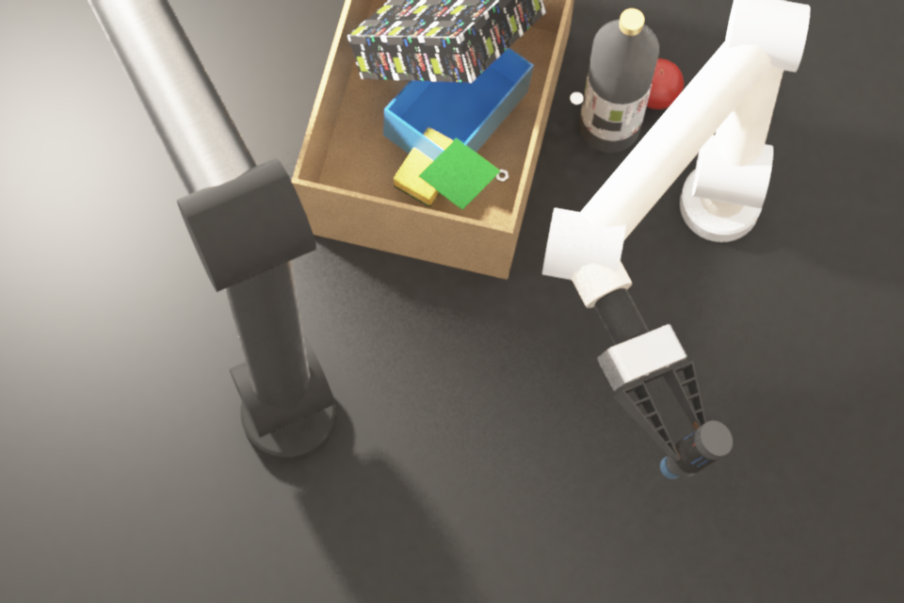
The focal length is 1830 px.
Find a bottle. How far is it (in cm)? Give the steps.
Pixel: (619, 83)
Opposite edges: (588, 74), (650, 86)
Span in the image = √((650 − 588)² + (86 − 74)²) = 63 px
Actual span ≈ 8.4 cm
Distance = focal length × actual span ÷ span in the image = 1830 × 8.4 ÷ 63 = 244.0 cm
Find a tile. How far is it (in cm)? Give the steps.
Pixel: (459, 173)
Opposite edges: (439, 155), (479, 192)
Span in the image = √((479 − 439)² + (192 − 155)²) = 54 px
Actual span ≈ 7.8 cm
Distance = focal length × actual span ÷ span in the image = 1830 × 7.8 ÷ 54 = 264.3 cm
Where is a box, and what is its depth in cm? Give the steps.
Pixel: (440, 38)
Opposite edges: (349, 41), (514, 41)
Span in the image = 514 − 349 = 165 px
Actual span ≈ 22.1 cm
Distance = focal length × actual span ÷ span in the image = 1830 × 22.1 ÷ 165 = 245.1 cm
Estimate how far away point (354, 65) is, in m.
2.67
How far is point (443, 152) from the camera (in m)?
2.50
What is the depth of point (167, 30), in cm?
187.3
